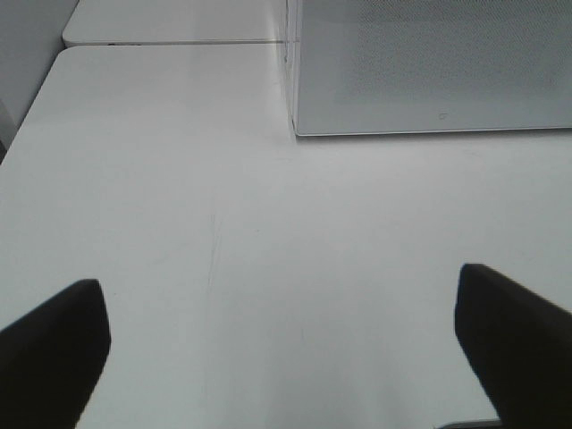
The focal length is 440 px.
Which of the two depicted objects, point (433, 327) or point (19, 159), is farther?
point (19, 159)

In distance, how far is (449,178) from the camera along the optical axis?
489 mm

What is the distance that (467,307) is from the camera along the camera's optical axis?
0.378ft

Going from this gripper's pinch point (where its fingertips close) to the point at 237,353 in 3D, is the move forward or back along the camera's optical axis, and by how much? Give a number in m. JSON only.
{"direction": "forward", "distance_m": 0.237}

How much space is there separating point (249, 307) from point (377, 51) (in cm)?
27.7

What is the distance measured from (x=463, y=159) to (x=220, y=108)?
12.10 inches

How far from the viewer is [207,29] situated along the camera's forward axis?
72.1 centimetres

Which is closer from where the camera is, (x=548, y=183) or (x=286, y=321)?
(x=286, y=321)

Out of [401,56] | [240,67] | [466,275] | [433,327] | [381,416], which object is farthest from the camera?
[240,67]

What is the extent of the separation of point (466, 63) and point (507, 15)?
55 millimetres

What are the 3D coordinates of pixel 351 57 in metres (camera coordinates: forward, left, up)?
(0.446, -0.068, 0.139)

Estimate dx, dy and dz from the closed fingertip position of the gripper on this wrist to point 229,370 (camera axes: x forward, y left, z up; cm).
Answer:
(22.8, 4.3, -10.6)

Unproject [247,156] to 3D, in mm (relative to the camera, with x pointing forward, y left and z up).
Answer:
(518, 44, 45)

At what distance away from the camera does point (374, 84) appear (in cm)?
47.2

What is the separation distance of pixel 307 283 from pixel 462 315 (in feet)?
0.95

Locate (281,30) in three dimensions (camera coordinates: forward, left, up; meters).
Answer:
(0.711, 0.005, 0.264)

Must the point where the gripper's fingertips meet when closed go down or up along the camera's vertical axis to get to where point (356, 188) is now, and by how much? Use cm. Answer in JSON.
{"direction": "up", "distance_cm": 3.9}

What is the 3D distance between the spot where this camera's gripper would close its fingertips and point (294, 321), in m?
0.27

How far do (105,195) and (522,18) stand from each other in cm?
45.5

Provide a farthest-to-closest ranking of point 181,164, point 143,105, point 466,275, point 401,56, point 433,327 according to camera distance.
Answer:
1. point 143,105
2. point 181,164
3. point 401,56
4. point 433,327
5. point 466,275

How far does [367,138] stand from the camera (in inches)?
21.08

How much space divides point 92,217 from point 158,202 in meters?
0.07

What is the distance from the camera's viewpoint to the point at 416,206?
46.2cm

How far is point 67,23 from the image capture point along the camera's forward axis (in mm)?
730

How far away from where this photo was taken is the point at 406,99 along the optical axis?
1.606ft

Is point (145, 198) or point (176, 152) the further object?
point (176, 152)

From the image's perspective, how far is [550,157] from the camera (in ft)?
1.67
